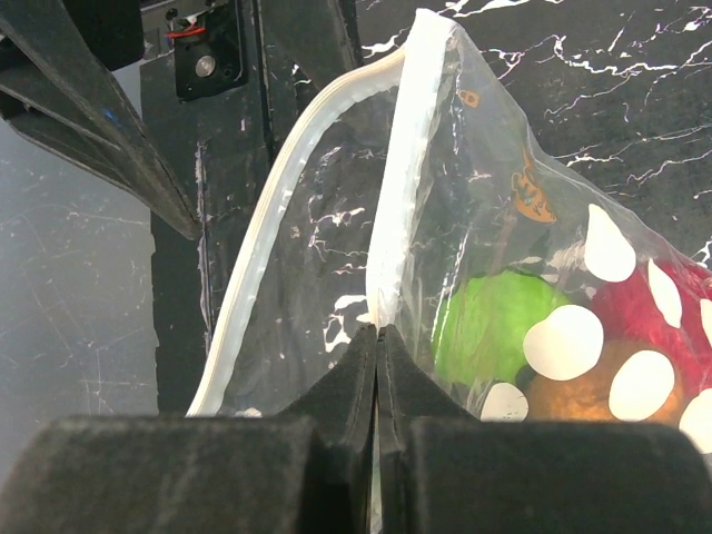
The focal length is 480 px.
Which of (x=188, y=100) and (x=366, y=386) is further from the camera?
(x=188, y=100)

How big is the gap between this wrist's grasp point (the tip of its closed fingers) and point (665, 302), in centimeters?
12.4

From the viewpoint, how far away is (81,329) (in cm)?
44.6

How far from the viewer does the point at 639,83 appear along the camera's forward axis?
0.998 ft

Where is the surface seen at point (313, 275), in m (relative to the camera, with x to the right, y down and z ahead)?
(-0.032, 0.006, 0.371)

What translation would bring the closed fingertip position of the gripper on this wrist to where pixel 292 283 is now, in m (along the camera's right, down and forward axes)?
(-0.056, -0.008, 0.228)

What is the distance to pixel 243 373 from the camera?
14.99 inches

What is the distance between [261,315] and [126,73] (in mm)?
286

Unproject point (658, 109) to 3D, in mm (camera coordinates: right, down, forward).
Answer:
(194, -101, 298)

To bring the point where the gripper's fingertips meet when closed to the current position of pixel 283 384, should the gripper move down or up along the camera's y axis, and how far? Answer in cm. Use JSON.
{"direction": "down", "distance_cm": 6.8}

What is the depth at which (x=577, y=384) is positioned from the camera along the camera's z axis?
0.182m

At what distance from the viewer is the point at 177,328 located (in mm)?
406

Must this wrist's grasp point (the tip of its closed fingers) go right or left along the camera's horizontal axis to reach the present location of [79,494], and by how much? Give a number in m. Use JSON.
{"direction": "left", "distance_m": 0.025}

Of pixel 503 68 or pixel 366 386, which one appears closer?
pixel 366 386

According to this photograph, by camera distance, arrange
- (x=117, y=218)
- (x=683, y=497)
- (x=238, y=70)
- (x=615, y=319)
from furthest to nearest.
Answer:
(x=117, y=218) → (x=238, y=70) → (x=615, y=319) → (x=683, y=497)

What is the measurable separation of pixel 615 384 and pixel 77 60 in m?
0.213

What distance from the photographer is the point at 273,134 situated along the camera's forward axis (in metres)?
0.408

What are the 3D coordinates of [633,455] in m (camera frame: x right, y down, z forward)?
(0.019, 0.013, 0.031)

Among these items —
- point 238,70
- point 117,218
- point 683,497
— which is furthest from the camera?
point 117,218

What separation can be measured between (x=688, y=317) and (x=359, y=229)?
0.734 ft

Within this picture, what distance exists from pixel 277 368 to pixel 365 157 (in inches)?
6.87

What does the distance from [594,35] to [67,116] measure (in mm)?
321

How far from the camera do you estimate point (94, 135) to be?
0.166m

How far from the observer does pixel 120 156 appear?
0.557 ft

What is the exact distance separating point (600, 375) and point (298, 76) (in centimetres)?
33.3

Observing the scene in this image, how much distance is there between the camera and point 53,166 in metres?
0.495
